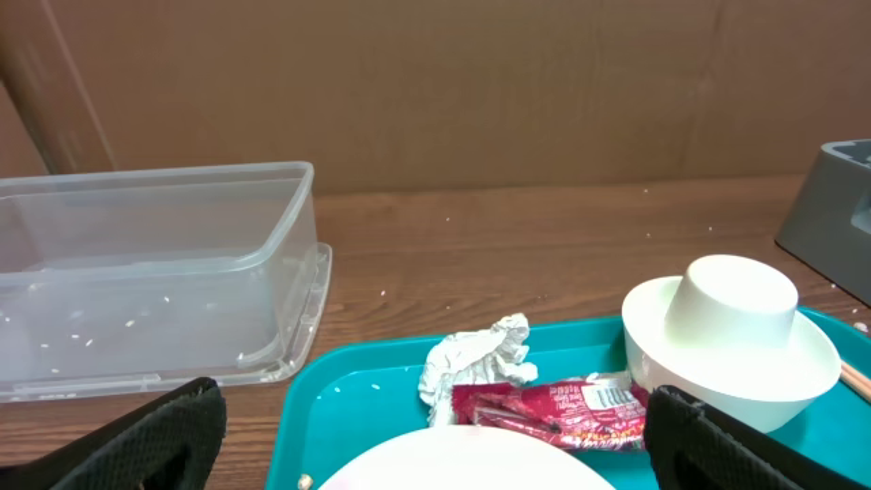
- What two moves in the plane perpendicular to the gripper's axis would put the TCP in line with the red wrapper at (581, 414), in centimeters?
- Just 9.1 centimetres to the right and 14.1 centimetres down.
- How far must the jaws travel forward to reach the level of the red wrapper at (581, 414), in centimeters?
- 12.9 centimetres ahead.
